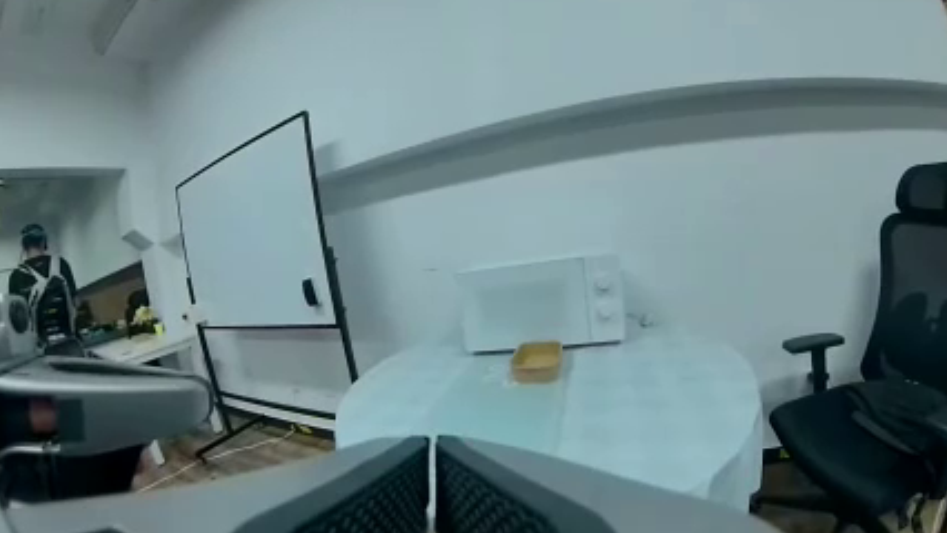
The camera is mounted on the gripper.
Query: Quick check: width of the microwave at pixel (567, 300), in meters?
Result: The width across the microwave at pixel (567, 300) works out to 0.226 m.
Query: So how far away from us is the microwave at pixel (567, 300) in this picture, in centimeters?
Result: From the lens, the microwave at pixel (567, 300) is about 87.9 cm away.
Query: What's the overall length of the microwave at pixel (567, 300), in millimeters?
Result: The true length of the microwave at pixel (567, 300), not its pixel size, is 451 mm.
